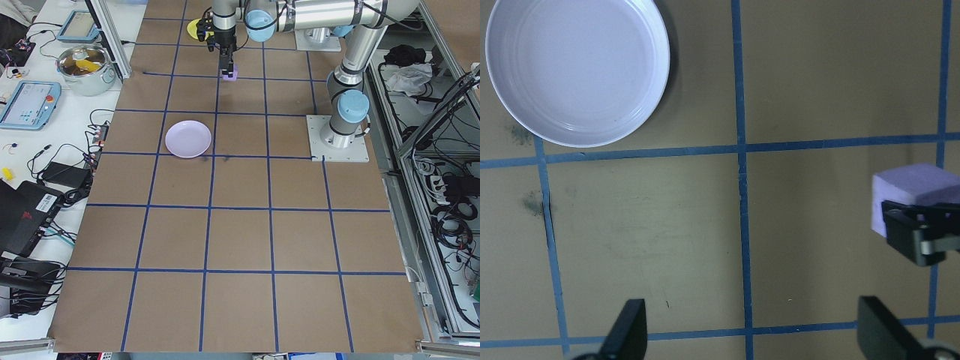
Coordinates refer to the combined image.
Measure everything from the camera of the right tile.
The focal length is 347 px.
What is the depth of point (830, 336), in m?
0.456
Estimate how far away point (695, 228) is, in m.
0.431
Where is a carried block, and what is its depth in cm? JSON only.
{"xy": [915, 196], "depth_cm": 30.4}
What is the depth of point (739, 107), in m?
0.409
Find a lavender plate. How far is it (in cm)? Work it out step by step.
Pixel: (578, 69)
Edge pixels: (489, 74), (668, 74)
Size in the image = 668 - 489 = 179 px
Real size ≈ 19.3 cm
Distance from the camera = focal length · real size / size in the image = 347 · 19.3 / 179 = 37.4 cm
